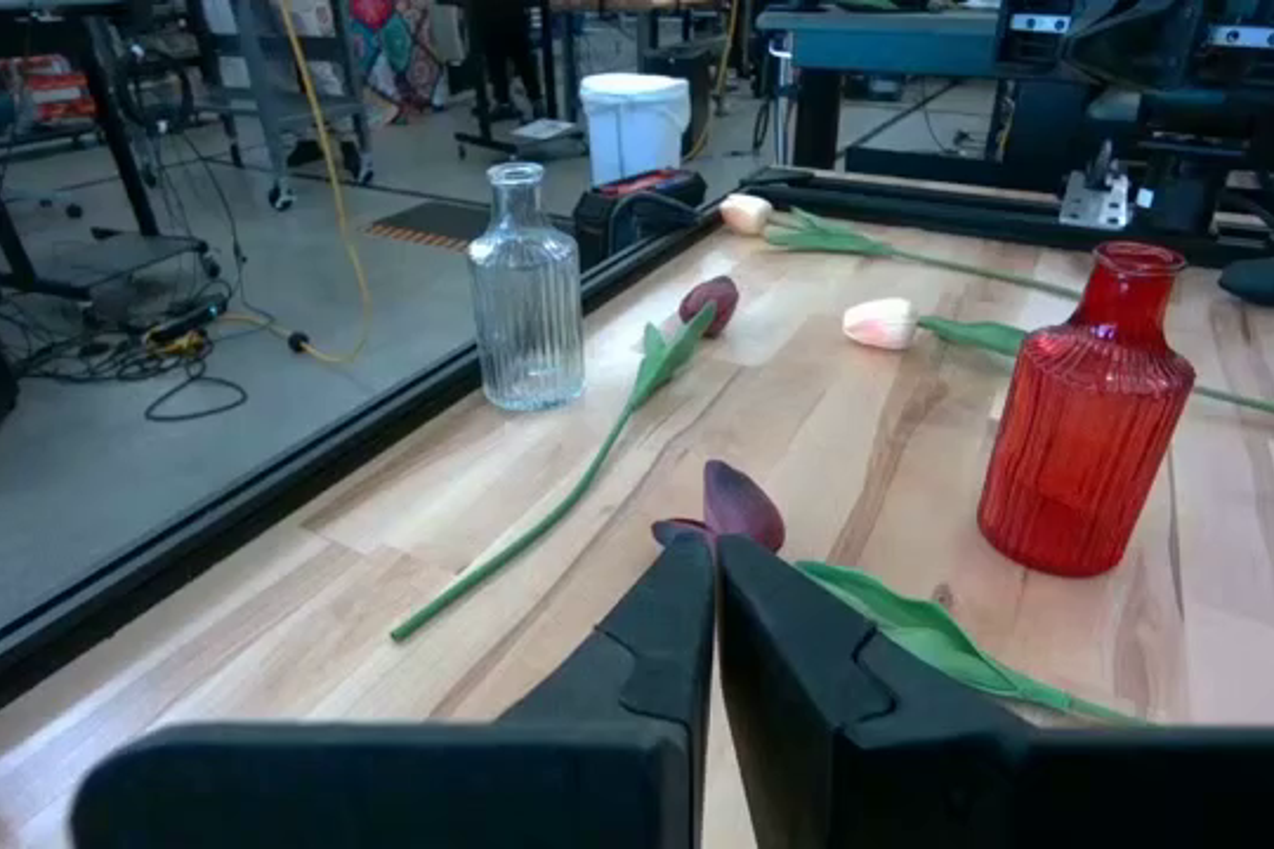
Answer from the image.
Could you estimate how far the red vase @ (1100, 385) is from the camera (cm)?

Around 27.5 cm.

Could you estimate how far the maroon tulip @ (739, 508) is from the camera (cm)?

Around 30.1 cm.

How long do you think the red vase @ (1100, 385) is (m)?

It comes to about 0.130 m.

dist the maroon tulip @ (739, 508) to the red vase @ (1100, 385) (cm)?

I'd say 13.9 cm.

